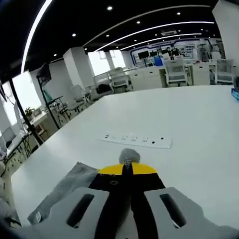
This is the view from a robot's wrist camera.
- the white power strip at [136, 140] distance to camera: 0.37 metres
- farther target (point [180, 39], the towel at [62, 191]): point [180, 39]
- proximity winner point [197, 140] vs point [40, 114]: point [197, 140]
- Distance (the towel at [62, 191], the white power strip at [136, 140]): 0.32 metres
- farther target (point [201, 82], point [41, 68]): point [201, 82]
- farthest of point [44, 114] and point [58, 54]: point [58, 54]
